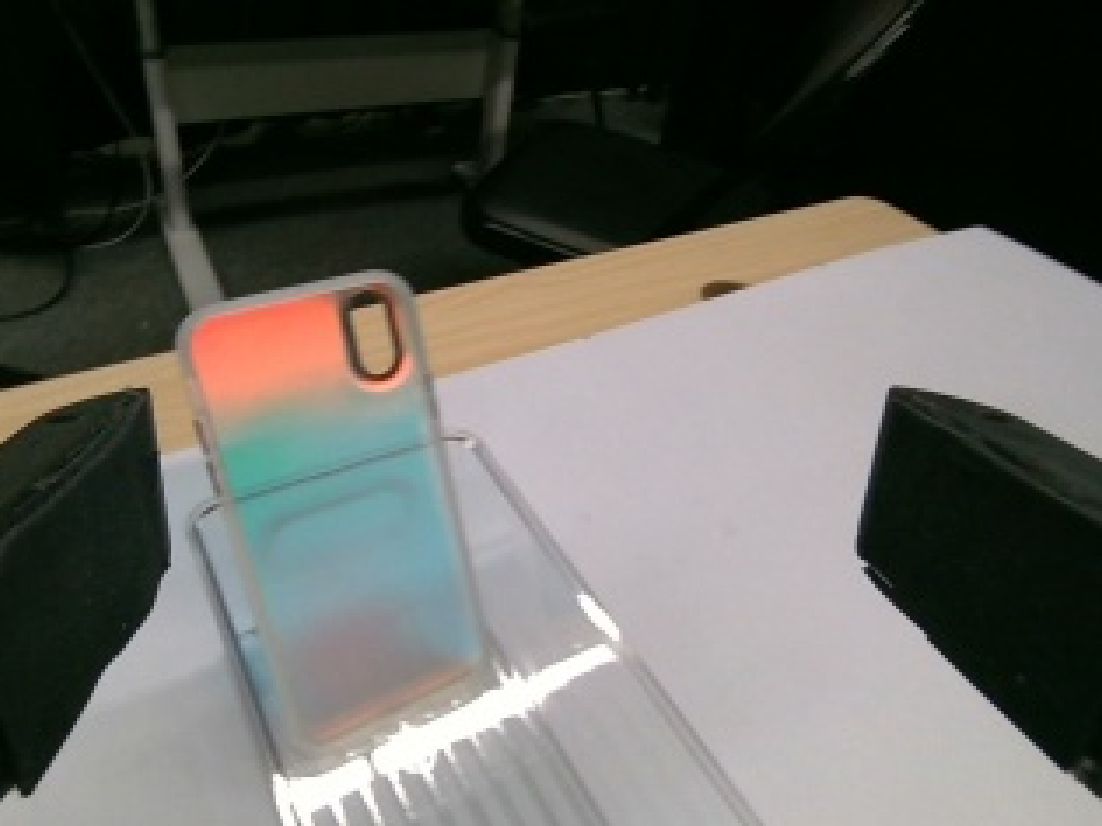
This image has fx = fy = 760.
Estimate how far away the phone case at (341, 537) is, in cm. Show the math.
True size ≈ 14.9 cm
Opposite edges: (288, 292), (382, 723)
Apparent size = √((382 - 288)² + (723 - 292)²) = 441 px
Distance from the camera = focal length · true size / apparent size = 760 · 14.9 / 441 = 25.7 cm
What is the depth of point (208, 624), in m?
0.281
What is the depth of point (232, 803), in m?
0.238
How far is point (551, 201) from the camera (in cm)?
101.5
